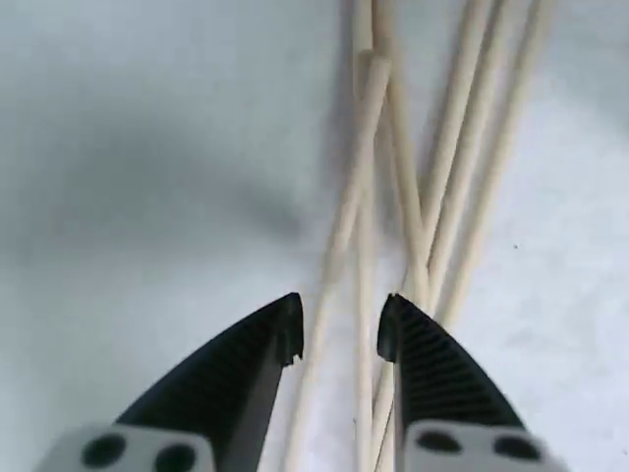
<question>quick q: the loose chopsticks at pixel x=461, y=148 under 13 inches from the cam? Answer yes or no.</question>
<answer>Yes.</answer>
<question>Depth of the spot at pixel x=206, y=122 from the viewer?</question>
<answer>135 millimetres.</answer>
